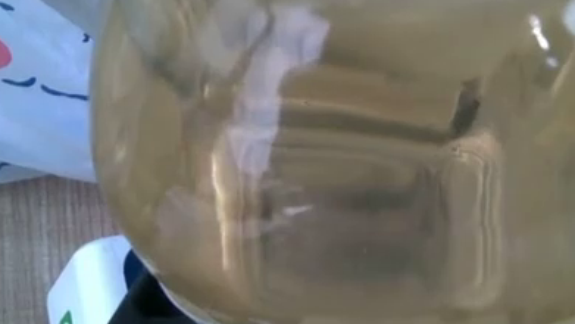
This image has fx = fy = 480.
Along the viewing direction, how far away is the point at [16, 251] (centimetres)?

Close to 19.8 centimetres.

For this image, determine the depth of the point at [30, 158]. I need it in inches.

Depth: 7.4 inches.

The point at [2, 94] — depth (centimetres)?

18.1 centimetres.

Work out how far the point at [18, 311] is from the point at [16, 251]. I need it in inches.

Around 1.0 inches, point to point.

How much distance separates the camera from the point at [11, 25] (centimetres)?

It's about 17.9 centimetres away.

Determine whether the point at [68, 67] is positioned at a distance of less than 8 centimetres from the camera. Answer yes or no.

no

